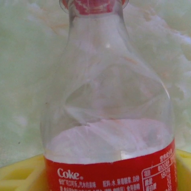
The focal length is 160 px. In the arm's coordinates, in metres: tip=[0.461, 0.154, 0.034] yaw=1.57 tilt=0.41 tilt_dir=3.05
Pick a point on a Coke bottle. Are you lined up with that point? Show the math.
Coke bottle: at (110, 99)
Spot straight below the gripper: (112, 145)
Gap right in the picture: about -0.001 m
Gap up in the picture: about 0.034 m
Picture right, in the arm's axes = (cos(yaw), sin(yaw)) = (cos(1.57), sin(1.57)) = (0.001, 1.000)
Picture up, in the arm's axes = (-sin(yaw), cos(yaw)) = (-1.000, 0.001)
Move = gap right * picture right + gap up * picture up = -0.001 * (0.001, 1.000) + 0.034 * (-1.000, 0.001) = (-0.034, -0.001) m
Target = tip + move = (0.461, 0.154) + (-0.034, -0.001) = (0.427, 0.153) m
Length of the move = sqrt((-0.034)^2 + (-0.001)^2) = 0.034 m
Lined up (within 0.02 m)? 0.034 >= 0.02, so no
